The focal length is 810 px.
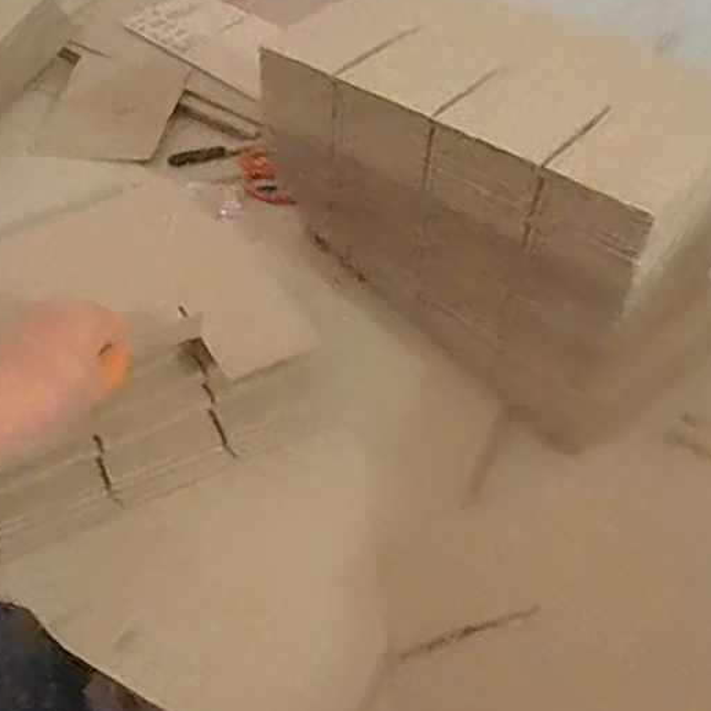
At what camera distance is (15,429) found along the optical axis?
1.343 feet

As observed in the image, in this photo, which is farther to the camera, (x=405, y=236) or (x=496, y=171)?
(x=405, y=236)

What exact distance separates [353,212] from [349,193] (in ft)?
0.06

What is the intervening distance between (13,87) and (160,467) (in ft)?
1.67

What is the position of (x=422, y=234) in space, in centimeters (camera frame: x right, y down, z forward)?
(4.8, -8.7, 58.6)

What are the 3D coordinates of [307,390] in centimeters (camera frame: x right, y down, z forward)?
(-3.4, 2.5, 59.0)

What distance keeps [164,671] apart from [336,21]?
459mm

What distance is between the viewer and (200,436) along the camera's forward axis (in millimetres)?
558

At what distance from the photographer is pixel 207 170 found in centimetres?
77.2

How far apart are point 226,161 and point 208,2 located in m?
0.26

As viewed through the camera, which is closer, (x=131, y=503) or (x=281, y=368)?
(x=131, y=503)

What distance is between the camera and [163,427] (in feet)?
1.82

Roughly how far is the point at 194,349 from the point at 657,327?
1.048 ft

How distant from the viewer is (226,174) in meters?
0.77

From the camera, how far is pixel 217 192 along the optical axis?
71.0 centimetres

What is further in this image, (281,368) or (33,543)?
(281,368)

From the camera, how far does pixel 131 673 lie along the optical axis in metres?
0.47

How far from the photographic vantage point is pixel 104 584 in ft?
1.65

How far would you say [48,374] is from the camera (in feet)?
1.39

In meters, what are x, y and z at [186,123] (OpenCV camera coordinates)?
(-0.175, -0.240, 0.824)

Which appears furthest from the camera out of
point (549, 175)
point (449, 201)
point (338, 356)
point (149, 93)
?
point (149, 93)

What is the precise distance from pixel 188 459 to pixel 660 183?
13.49 inches

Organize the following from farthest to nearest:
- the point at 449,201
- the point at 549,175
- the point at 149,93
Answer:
the point at 149,93 → the point at 449,201 → the point at 549,175
